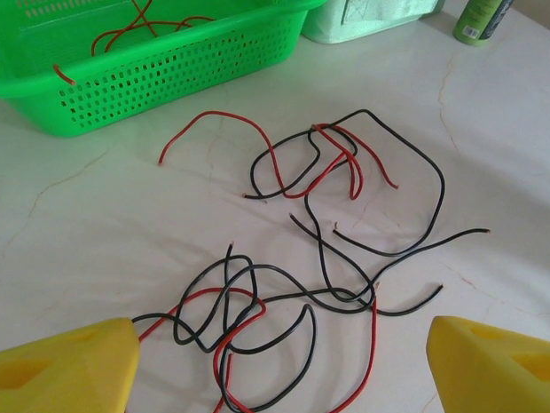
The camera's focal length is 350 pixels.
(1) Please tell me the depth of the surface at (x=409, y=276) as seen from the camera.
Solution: Approx. 30.1 cm.
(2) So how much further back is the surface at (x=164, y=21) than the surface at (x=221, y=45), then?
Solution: Approx. 10.0 cm.
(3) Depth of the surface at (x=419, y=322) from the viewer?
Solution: Approx. 28.1 cm.
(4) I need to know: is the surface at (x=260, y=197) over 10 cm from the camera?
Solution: Yes.
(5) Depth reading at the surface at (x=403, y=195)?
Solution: Approx. 34.4 cm.
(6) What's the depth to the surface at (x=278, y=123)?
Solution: Approx. 38.3 cm.
